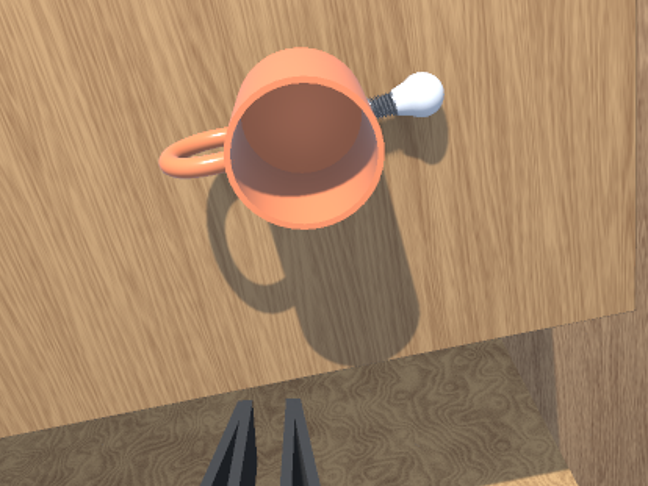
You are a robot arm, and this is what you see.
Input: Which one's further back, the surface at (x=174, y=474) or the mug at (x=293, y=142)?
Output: The surface at (x=174, y=474).
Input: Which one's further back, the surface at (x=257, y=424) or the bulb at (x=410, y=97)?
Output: The surface at (x=257, y=424).
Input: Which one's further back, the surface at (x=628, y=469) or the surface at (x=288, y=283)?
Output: The surface at (x=628, y=469).
